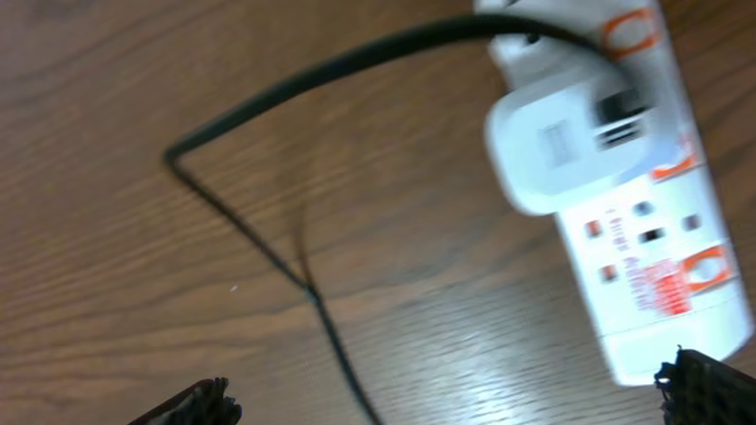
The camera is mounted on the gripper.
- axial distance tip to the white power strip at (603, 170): 8.9 cm
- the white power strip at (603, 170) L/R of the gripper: right
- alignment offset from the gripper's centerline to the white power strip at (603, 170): 6.4 cm to the right; 2.7 cm up
